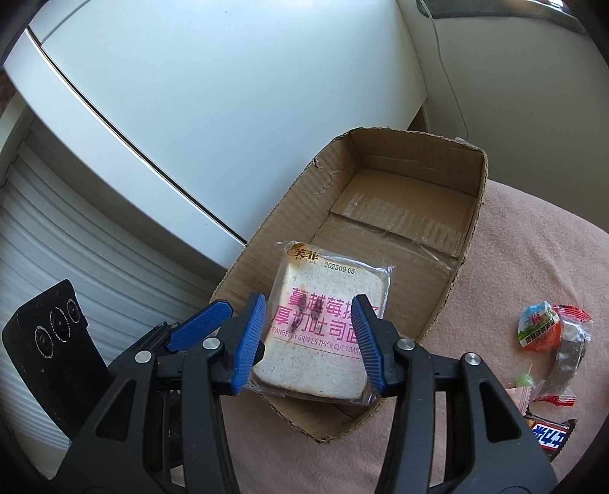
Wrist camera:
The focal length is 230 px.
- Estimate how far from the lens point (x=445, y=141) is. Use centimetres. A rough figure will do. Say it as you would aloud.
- seventeen centimetres
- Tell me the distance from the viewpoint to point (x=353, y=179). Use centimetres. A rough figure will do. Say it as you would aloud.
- twenty-eight centimetres
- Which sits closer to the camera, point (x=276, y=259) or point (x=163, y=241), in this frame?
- point (x=276, y=259)
